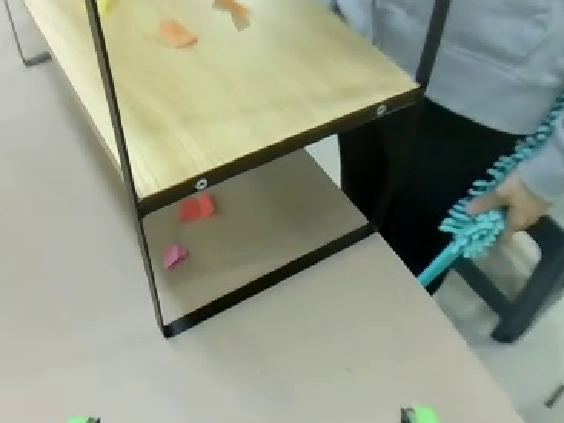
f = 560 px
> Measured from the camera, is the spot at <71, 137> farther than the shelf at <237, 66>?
Yes.
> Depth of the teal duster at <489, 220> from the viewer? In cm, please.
67.0 cm.
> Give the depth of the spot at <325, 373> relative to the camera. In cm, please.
39.9 cm.
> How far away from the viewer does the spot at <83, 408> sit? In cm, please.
36.7 cm.
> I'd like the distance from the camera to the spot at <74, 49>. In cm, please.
36.5 cm.
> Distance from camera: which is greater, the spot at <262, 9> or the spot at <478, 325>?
The spot at <478, 325>.
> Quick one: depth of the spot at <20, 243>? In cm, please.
44.9 cm.
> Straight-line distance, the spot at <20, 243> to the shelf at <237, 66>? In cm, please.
25.2 cm.
